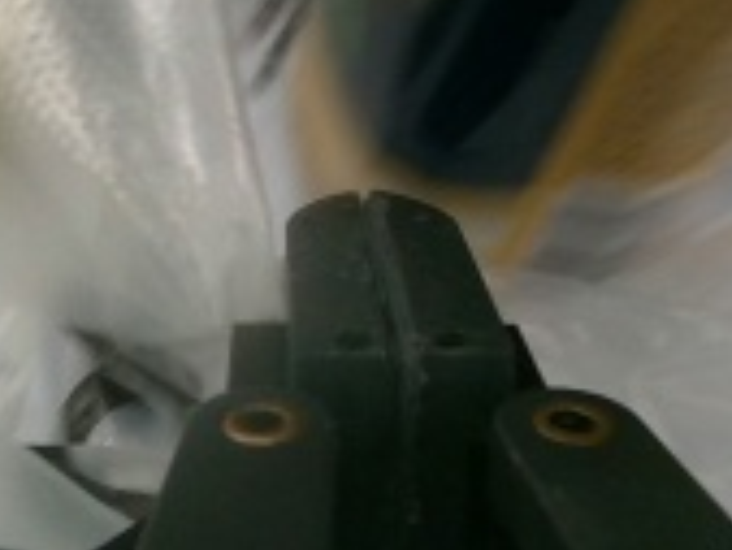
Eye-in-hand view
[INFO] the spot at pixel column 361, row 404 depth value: 0.08 m
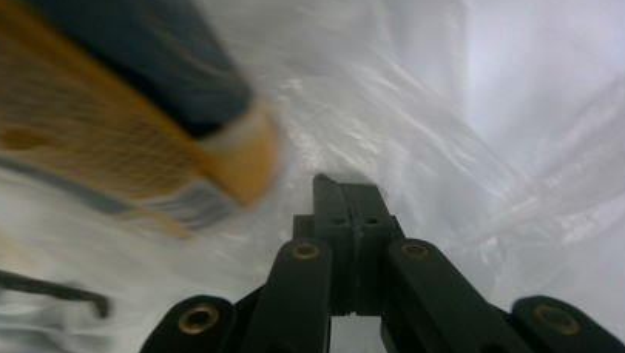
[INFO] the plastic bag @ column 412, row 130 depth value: 0.13 m
